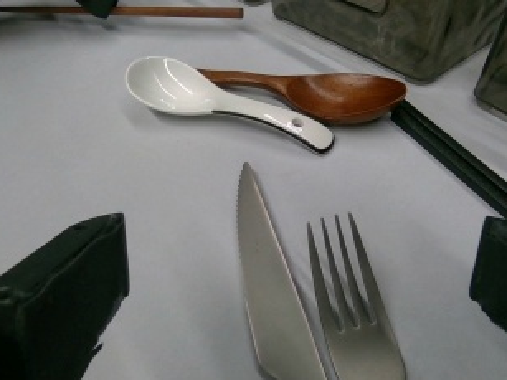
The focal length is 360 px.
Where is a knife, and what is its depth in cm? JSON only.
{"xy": [283, 339], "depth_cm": 12.7}
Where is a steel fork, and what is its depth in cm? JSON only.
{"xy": [360, 341], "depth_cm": 12.5}
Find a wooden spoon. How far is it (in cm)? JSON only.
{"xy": [344, 98], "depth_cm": 19.1}
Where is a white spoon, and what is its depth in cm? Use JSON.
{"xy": [165, 85], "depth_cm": 22.4}
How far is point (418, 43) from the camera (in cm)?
19.6
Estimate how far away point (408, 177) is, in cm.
16.9
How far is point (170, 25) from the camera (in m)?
0.31
